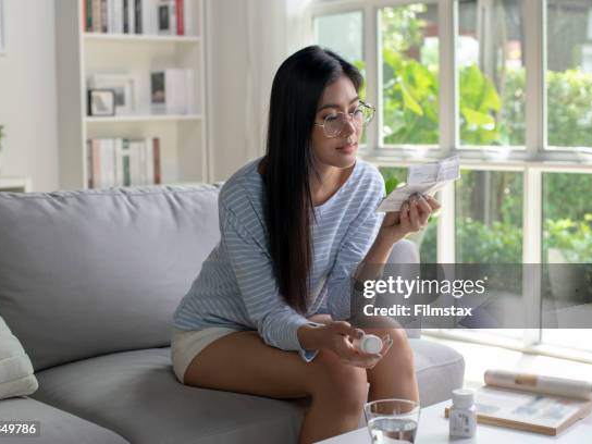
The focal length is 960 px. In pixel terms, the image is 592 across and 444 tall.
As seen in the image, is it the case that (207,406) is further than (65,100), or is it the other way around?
(65,100)

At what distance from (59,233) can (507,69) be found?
2496 mm

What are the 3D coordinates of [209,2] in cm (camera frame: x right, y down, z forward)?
(-45, -114, 497)

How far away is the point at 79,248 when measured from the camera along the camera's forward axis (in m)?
2.39

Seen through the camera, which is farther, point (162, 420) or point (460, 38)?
point (460, 38)

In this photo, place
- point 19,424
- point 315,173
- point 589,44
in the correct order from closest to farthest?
point 19,424
point 315,173
point 589,44

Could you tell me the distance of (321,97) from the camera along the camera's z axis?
7.10ft

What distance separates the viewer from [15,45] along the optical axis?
452 centimetres

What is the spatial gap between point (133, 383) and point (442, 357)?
2.55ft

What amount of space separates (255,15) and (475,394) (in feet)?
10.7

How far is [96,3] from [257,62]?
32.5 inches

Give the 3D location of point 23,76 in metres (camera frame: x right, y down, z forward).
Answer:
(-1.30, -0.69, 4.56)

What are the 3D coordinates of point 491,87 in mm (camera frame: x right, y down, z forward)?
(873, -601, 4294)

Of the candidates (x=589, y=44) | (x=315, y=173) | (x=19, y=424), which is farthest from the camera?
(x=589, y=44)

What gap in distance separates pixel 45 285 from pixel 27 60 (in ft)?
8.30

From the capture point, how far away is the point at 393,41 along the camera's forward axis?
4.69 meters

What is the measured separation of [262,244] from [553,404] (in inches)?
28.3

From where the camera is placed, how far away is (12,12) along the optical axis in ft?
14.7

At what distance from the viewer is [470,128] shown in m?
4.38

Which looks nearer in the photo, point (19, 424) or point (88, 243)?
point (19, 424)

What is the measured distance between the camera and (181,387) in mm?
2137

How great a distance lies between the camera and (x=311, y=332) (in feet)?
6.58

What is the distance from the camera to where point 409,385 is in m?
2.06
